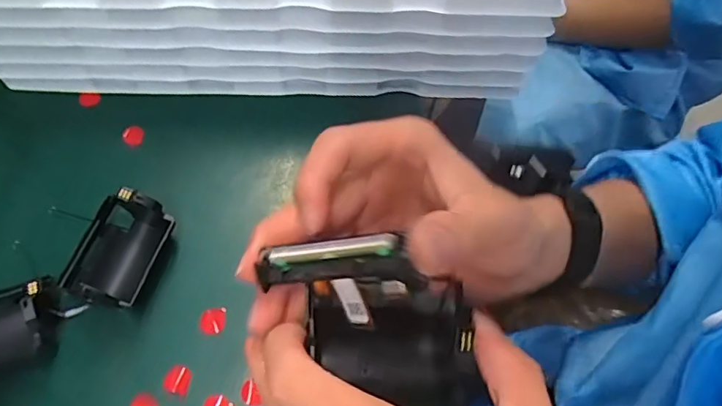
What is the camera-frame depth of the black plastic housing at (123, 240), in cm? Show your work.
Edge pixels: (148, 196), (88, 304)
Physical span parallel to the image plane ≈ 8.1 cm
Apparent span = √((148 - 88)² + (304 - 196)²) = 124 px
Focal length ≈ 510 px
Distance from the camera = focal length × physical span / apparent span = 510 × 8.1 / 124 = 33.3 cm
